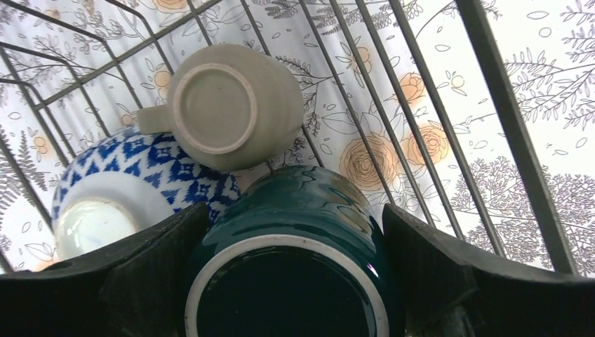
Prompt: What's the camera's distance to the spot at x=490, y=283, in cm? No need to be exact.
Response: 6 cm

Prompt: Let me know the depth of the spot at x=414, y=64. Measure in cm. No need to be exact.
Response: 19 cm

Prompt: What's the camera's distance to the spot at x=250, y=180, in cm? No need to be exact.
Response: 21 cm

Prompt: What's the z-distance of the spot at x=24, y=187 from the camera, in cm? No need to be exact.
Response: 24 cm

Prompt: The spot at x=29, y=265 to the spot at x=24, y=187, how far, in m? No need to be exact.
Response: 0.07 m

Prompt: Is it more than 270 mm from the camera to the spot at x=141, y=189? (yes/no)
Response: no

